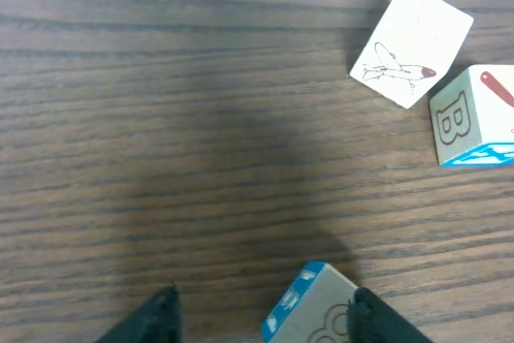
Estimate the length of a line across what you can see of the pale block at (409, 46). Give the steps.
Real span ≈ 3.1 cm
Opposite edges: (376, 27), (448, 68)
Span in pixels = sqrt((448 - 376)^2 + (68 - 27)^2) = 83 px
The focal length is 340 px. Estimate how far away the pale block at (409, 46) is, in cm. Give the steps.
Depth = focal length * real span / span in pixels = 340 * 3.1 / 83 = 12.7 cm
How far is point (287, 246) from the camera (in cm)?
13.2
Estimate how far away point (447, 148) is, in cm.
13.7
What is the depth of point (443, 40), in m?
0.127
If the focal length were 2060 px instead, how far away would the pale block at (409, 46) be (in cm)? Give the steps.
Depth = focal length * real span / span in pixels = 2060 * 3.1 / 83 = 76.9 cm
